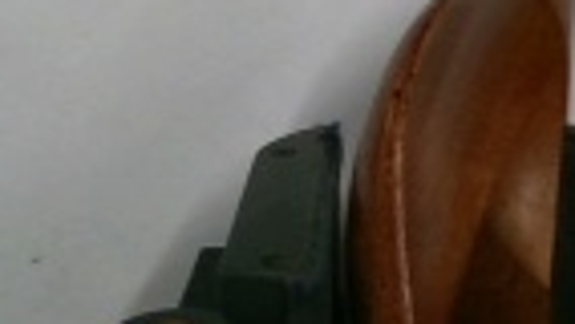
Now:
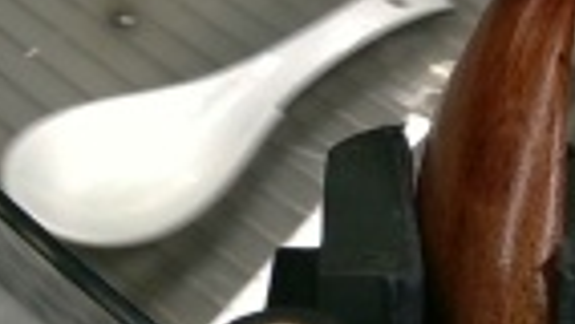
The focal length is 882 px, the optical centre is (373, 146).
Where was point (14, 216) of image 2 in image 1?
out of view
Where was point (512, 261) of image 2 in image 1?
moved
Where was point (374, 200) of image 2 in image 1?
on the gripper
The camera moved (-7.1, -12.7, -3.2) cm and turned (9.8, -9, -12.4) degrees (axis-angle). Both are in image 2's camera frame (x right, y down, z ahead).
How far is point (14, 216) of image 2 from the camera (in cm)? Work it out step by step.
In image 1: out of view, so can't triangulate
Estimated depth ≈ 13.6 cm
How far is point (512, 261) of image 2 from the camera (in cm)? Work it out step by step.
In image 1: it moved, so can't triangulate
Estimated depth ≈ 8.0 cm
